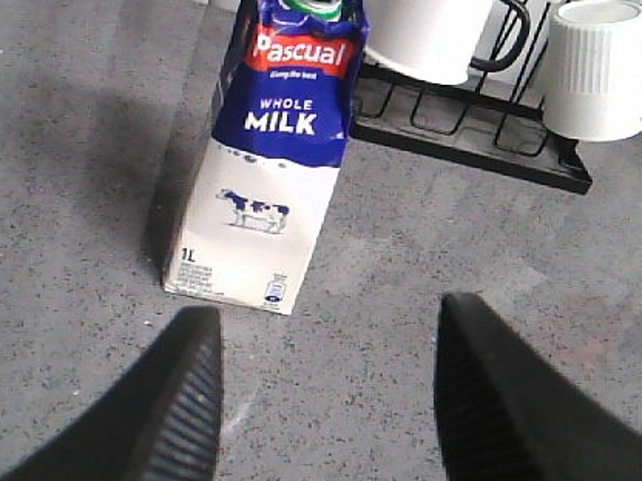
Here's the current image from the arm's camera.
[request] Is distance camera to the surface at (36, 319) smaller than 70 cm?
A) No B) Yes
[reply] B
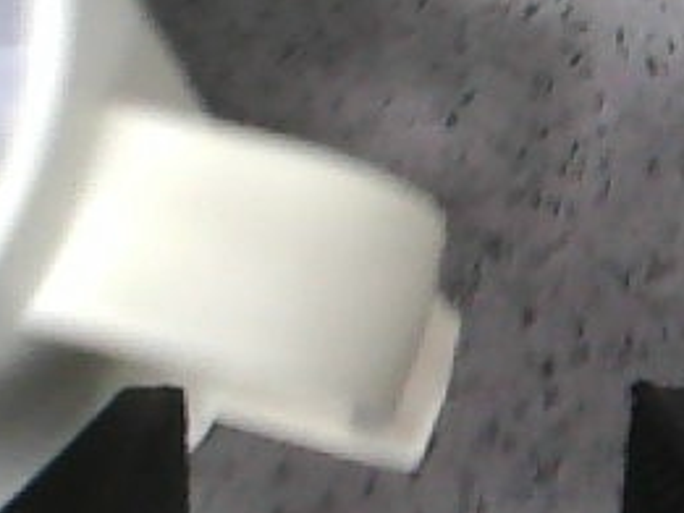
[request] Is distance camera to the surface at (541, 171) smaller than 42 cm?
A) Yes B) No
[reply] A
